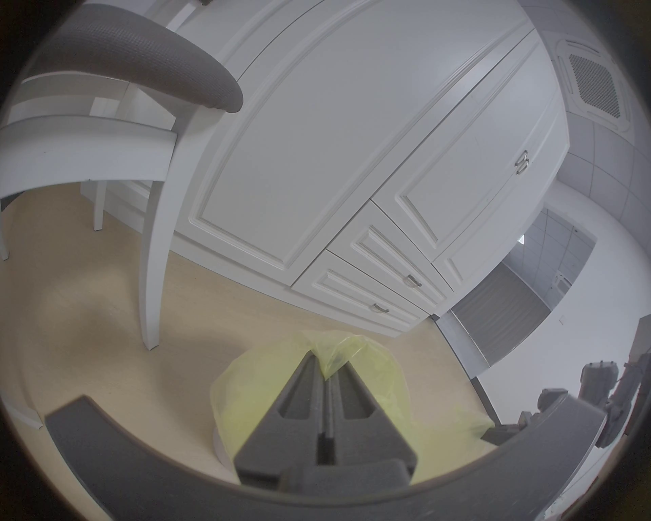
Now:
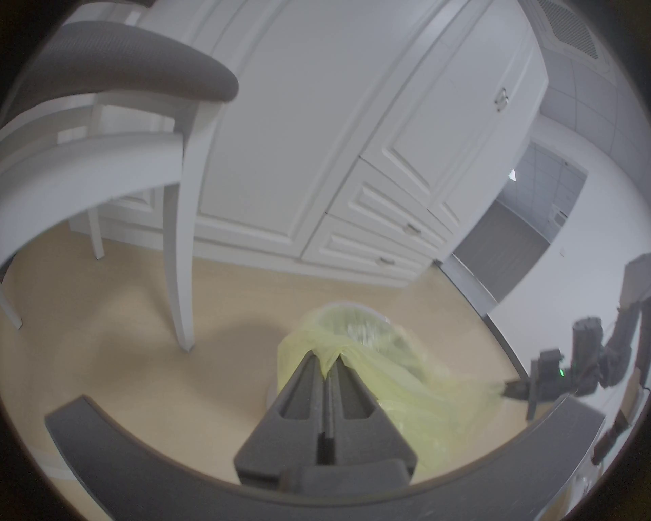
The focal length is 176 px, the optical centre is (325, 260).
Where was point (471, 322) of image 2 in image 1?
[459, 382]
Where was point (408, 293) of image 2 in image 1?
[397, 345]
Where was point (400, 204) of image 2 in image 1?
[404, 253]
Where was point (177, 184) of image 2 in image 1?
[162, 181]
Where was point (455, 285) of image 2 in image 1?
[448, 343]
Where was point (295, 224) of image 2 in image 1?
[292, 252]
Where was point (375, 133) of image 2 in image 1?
[390, 178]
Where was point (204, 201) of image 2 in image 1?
[208, 207]
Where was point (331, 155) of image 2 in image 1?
[342, 191]
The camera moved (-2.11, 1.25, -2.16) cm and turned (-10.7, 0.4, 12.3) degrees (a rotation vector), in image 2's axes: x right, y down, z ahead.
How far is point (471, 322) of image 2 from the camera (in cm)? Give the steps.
Same point in image 1: (459, 382)
Lens distortion: too large to triangulate
Depth by eye ≈ 137.4 cm
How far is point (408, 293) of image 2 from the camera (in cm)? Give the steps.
Same point in image 1: (397, 345)
Lens distortion: too large to triangulate
Depth by eye ≈ 105.6 cm
